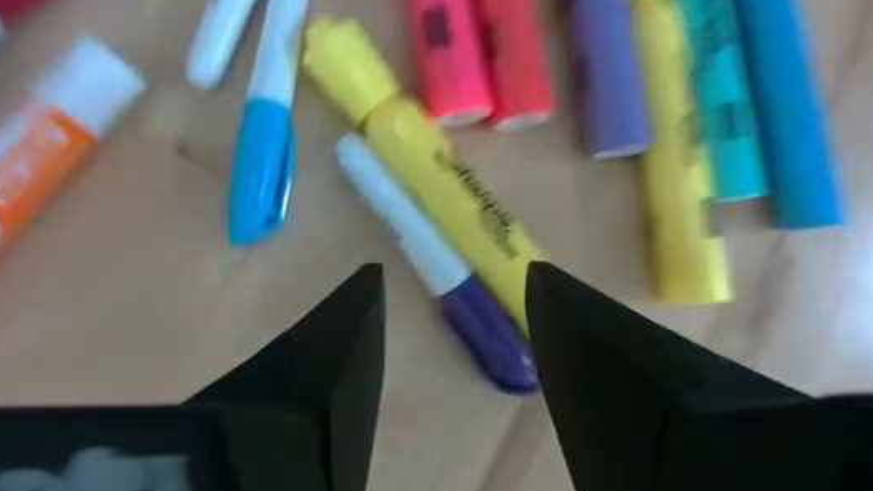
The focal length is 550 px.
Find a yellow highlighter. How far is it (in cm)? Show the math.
Position in the image: (345, 67)
Endpoints: (407, 188), (452, 150)
Apparent size = √((452 − 407)² + (188 − 150)²) = 59 px
Physical size ≈ 1.6 cm
Distance = focal length × physical size / apparent size = 550 × 1.6 / 59 = 14.9 cm
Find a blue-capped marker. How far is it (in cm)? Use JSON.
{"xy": [263, 163], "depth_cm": 14.0}
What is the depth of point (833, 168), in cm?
17.0
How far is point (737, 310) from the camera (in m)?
0.17
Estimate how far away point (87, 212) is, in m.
0.14
